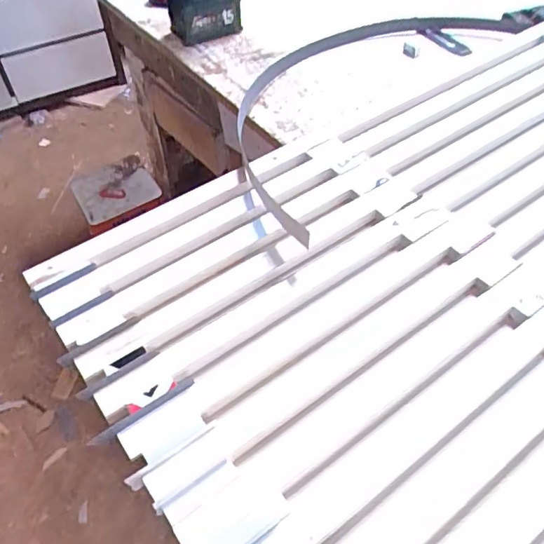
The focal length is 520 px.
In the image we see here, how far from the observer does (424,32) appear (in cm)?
110.9

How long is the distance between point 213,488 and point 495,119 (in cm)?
69.2

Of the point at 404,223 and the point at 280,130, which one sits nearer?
the point at 404,223

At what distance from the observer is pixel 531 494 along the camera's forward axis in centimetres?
45.5

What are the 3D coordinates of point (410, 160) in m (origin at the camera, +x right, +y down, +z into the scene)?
(0.202, -0.162, 0.763)

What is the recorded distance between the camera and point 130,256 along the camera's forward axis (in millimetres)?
656

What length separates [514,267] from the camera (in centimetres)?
61.3

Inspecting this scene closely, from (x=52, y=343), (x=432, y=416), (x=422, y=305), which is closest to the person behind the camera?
(x=432, y=416)

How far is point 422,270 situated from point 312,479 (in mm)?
285

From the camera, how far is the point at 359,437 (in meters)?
0.497

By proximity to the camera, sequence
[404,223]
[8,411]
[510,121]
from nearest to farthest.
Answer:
[404,223] → [510,121] → [8,411]

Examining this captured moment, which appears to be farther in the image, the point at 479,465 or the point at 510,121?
the point at 510,121

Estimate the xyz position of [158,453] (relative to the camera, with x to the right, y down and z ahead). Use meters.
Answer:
(-0.103, 0.164, 0.474)

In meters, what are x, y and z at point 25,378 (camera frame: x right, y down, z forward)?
(-0.831, 0.360, 1.764)

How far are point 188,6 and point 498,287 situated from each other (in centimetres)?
86.7

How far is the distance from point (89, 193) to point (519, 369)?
1691 mm

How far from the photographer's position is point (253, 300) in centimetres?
59.6

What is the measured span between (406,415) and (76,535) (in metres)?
1.192

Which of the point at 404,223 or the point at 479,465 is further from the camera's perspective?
the point at 404,223

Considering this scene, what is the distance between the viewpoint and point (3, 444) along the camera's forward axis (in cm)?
164.2

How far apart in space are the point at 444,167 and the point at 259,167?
0.267 meters

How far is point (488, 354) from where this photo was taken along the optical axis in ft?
1.802

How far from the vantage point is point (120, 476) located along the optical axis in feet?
4.788
